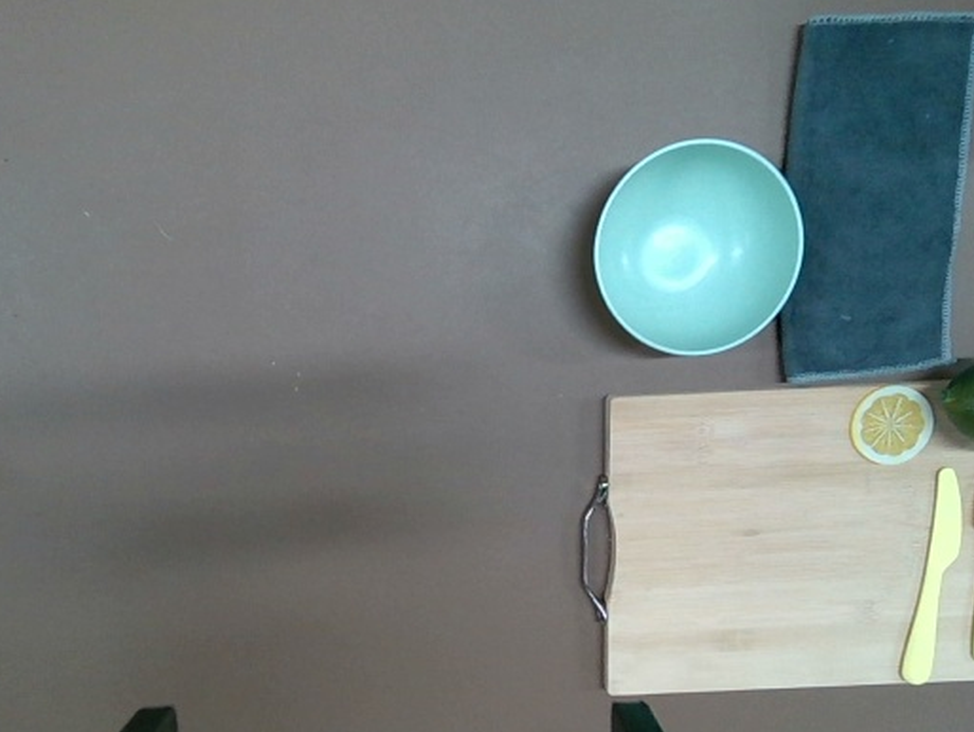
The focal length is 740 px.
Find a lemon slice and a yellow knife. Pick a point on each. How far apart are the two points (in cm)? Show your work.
Lemon slice: at (893, 416), depth ≈ 52.5 cm
Yellow knife: at (948, 511), depth ≈ 54.2 cm
Offset across the image ≈ 8.7 cm
Depth offset = 54.2 - 52.5 = 1.7 cm
Straight-line distance = √(offset across the image² + depth offset²) = √(8.7² + 1.7²) = 8.9 cm
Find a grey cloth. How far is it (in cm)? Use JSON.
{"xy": [885, 84], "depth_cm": 48.7}
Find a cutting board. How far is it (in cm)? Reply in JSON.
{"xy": [772, 549], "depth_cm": 54.9}
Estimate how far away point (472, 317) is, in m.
0.523
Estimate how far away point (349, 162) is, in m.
0.500
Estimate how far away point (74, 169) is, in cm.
50.1
